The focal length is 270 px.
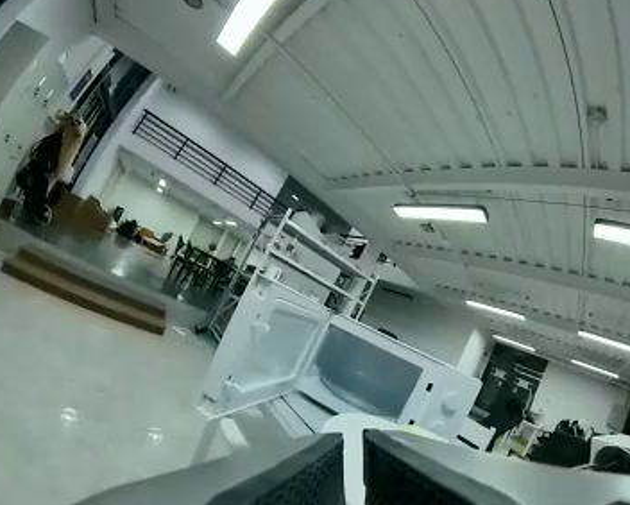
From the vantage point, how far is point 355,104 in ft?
8.406

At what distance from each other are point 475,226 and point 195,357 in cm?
371.6

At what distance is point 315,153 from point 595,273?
4013 millimetres

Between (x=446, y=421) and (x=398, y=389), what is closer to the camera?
(x=446, y=421)

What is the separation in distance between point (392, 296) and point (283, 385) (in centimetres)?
484.8

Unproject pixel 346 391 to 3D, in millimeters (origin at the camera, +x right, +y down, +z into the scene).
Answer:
(80, 377, 672)

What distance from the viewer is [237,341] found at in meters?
0.392

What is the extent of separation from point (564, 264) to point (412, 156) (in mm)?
2407

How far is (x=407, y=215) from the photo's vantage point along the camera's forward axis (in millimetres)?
3207

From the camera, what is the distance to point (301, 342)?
0.627 metres

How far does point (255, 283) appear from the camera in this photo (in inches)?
16.14

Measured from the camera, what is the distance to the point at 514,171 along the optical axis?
6.671ft

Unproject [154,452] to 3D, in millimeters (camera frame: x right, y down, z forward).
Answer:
(-841, 950, 1049)

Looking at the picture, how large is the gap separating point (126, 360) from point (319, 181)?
11.252 feet

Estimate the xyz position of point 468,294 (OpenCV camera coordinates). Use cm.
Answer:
(269.6, 68.2, 429.1)

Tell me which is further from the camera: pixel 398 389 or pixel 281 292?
pixel 398 389

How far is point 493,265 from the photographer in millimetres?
3626

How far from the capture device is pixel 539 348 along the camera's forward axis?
11.685ft

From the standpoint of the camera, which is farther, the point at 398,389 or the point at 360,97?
the point at 360,97

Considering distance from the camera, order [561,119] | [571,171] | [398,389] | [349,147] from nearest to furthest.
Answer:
1. [398,389]
2. [561,119]
3. [571,171]
4. [349,147]

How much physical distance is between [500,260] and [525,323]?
4.792 ft

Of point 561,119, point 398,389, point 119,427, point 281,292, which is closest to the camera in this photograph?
point 281,292

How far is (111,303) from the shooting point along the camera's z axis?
248.4cm
